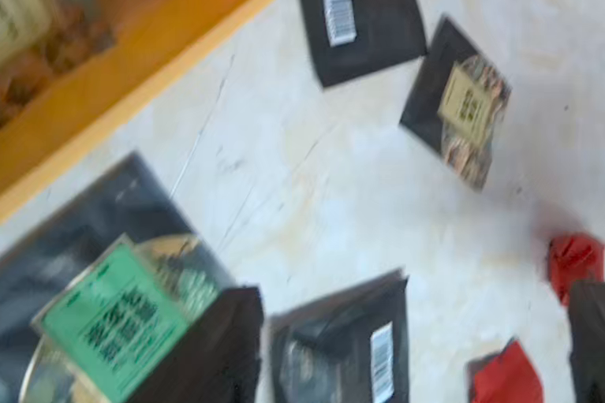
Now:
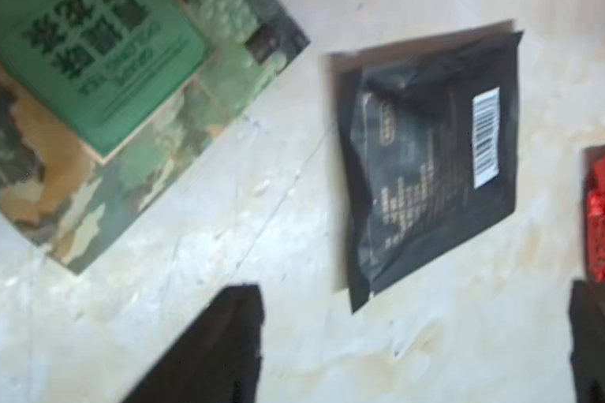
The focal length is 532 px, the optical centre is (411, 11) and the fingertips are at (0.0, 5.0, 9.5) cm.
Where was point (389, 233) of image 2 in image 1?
out of view
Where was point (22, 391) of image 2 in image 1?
out of view
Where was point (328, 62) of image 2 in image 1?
[266, 323]
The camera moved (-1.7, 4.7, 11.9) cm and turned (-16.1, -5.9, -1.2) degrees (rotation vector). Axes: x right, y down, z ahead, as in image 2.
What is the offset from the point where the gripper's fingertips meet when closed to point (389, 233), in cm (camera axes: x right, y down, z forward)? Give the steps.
Match in image 1: out of view, so can't triangulate
Depth ≈ 19.5 cm
Right of the camera ≈ -0.8 cm
Down from the camera ≈ 7.6 cm
Offset = (right, down, depth) - fingertips = (-0.8, 7.6, 19.5) - (0.0, 5.0, 9.5) = (-0.8, 2.6, 10.0) cm
If I closed now, would that point be between the fingertips? no
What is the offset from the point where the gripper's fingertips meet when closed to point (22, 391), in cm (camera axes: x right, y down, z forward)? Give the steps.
Match in image 1: out of view, so can't triangulate
Depth ≈ 13.1 cm
Right of the camera ≈ -9.6 cm
Down from the camera ≈ 8.8 cm
Offset = (right, down, depth) - fingertips = (-9.6, 8.8, 13.1) - (0.0, 5.0, 9.5) = (-9.6, 3.8, 3.6) cm
If I closed now, would that point be between the fingertips? no
